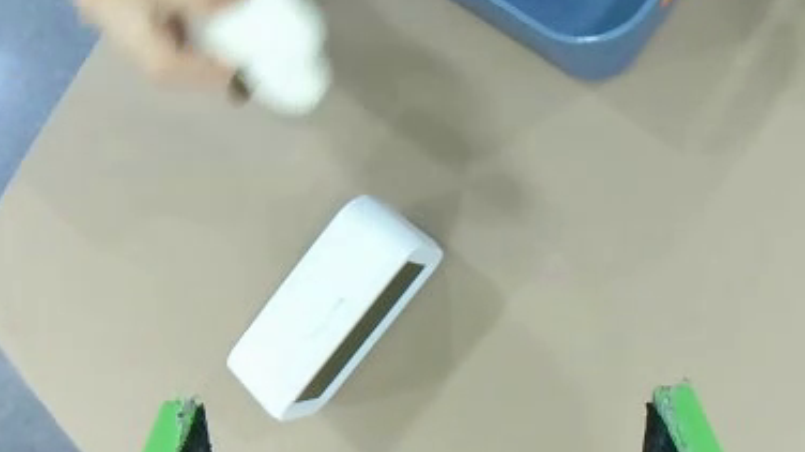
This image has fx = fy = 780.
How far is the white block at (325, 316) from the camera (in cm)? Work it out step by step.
True span ≈ 13.6 cm
Opposite edges: (257, 402), (404, 218)
Span in the image = sqrt((404 - 257)^2 + (402 - 218)^2) = 236 px
Depth = focal length * true span / span in the image = 780 * 13.6 / 236 = 44.9 cm
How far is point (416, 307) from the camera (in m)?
0.48
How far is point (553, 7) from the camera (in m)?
0.47
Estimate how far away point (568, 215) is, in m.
0.47
